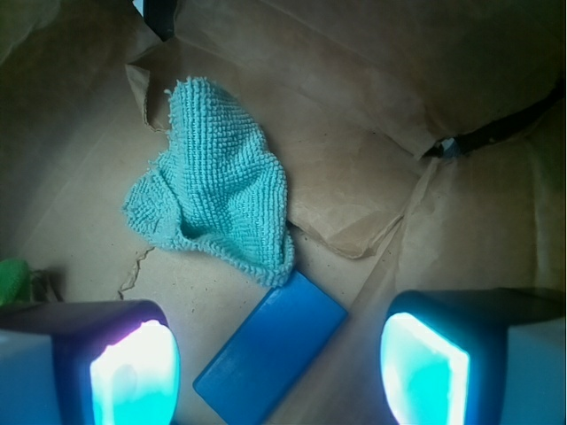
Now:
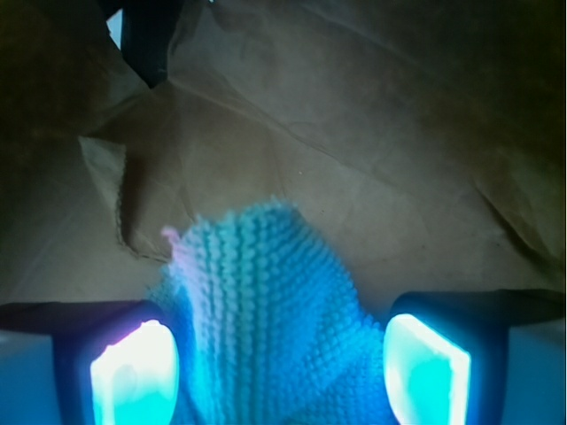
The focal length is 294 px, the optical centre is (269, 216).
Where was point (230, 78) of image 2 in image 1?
[212, 33]
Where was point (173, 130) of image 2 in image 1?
[177, 67]
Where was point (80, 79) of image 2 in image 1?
[119, 35]
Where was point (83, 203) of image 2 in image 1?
[122, 114]
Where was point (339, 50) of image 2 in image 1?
[271, 13]
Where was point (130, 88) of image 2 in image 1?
[150, 42]
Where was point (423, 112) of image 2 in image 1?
[322, 49]
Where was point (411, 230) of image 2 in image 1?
[316, 123]
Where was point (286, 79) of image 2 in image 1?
[244, 32]
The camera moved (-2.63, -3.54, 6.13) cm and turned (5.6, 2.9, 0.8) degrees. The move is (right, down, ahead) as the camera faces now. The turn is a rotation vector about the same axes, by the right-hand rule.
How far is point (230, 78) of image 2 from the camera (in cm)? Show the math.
Same point in image 1: (212, 33)
Lens distortion: too large to triangulate
Estimated depth ≈ 9.5 cm
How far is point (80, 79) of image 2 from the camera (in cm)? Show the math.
Same point in image 1: (119, 35)
Lens distortion: too large to triangulate
Estimated depth ≈ 9.4 cm
